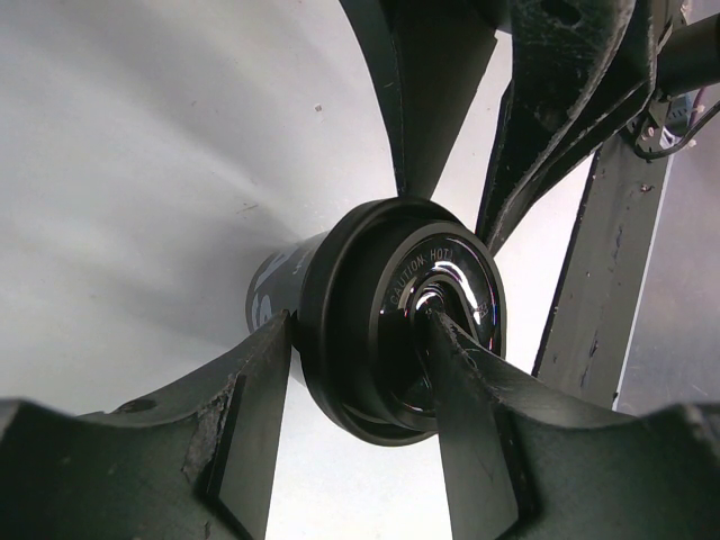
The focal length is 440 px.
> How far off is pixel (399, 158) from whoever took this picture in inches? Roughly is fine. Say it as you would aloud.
six inches
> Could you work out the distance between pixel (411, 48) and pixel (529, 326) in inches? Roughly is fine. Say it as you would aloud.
eleven inches
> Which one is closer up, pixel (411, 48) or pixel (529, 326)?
pixel (411, 48)
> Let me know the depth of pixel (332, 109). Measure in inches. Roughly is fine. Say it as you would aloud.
ten inches
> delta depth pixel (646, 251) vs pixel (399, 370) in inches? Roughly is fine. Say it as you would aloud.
twelve inches
